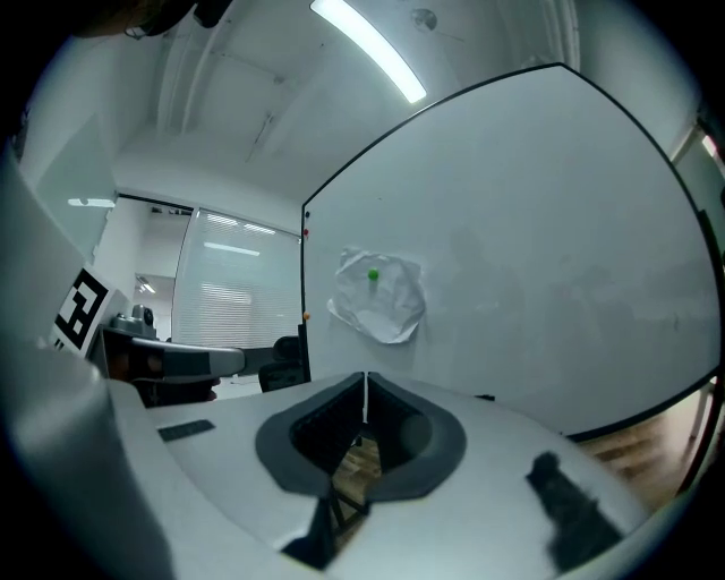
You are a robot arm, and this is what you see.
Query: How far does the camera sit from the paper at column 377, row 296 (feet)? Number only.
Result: 1.4
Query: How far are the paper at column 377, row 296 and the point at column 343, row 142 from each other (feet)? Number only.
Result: 9.1
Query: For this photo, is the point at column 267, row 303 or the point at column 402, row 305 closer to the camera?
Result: point at column 402, row 305
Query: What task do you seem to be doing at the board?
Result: Handling something on the whiteboard
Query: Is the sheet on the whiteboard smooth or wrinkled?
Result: Wrinkled
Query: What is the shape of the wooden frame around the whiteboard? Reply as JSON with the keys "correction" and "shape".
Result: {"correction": "The whiteboard's frame is thin and black, and doesn't look wooden.", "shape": "rectangular"}
